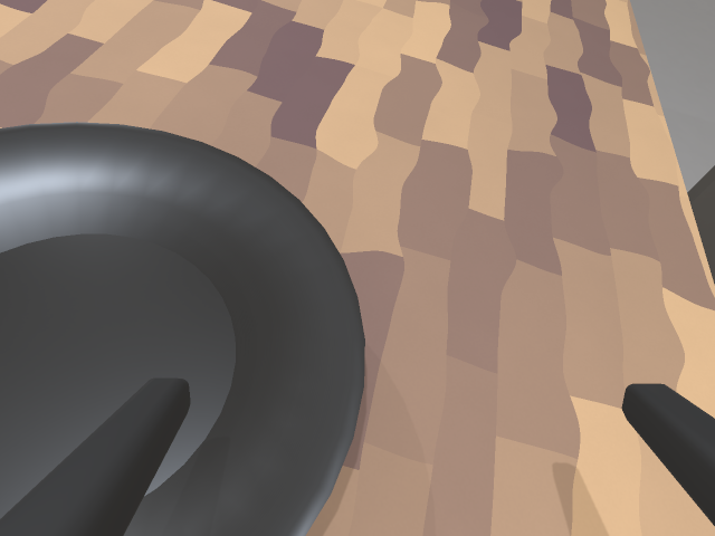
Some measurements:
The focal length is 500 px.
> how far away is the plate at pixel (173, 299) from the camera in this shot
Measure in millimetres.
Estimated at 137 mm.
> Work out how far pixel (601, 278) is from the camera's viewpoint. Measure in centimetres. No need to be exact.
Estimated at 18 cm.
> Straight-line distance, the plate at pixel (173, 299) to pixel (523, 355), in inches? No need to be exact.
The distance is about 4 in.
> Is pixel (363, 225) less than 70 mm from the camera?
Nope
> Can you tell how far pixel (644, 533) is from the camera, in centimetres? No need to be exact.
The depth is 13 cm.
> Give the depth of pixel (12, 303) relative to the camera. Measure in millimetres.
Somewhere near 128 mm.
